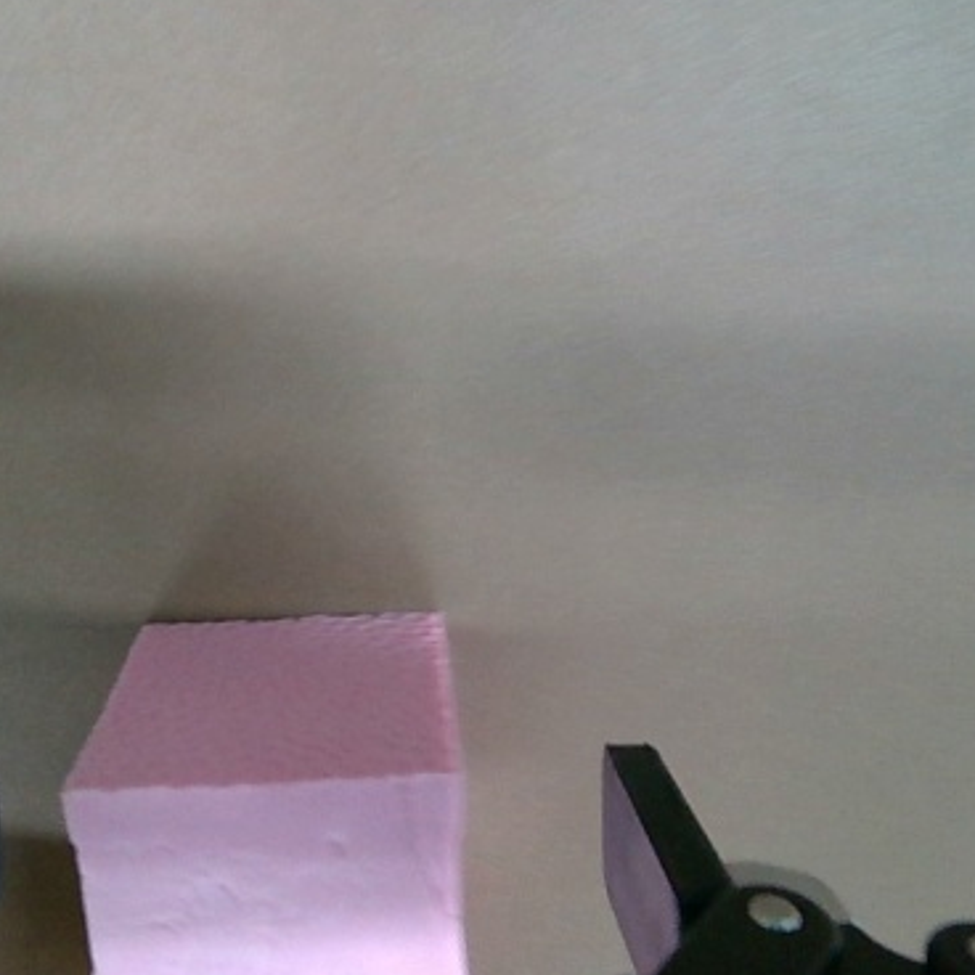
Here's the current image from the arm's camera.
Prompt: The pink block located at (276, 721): lateral and vertical shift needed to align the TCP?
Response: 0.4cm to the left, then 0.7cm up.

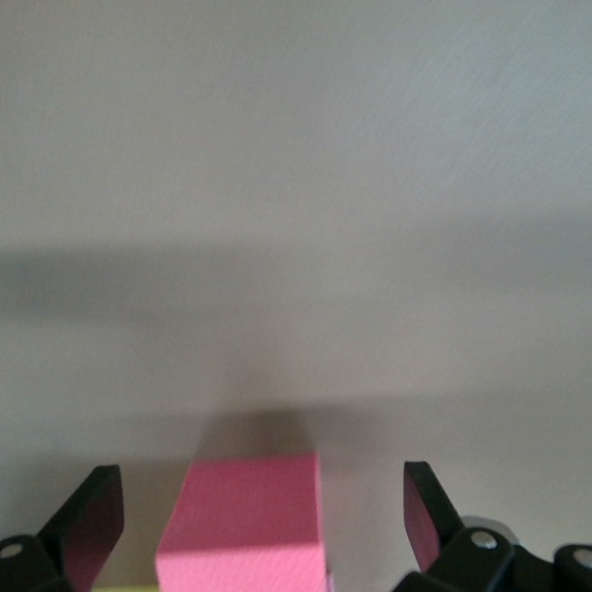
Prompt: The pink cube: lateral and vertical shift needed to align the TCP?
Response: 0.6cm to the left, then 1.9cm down.

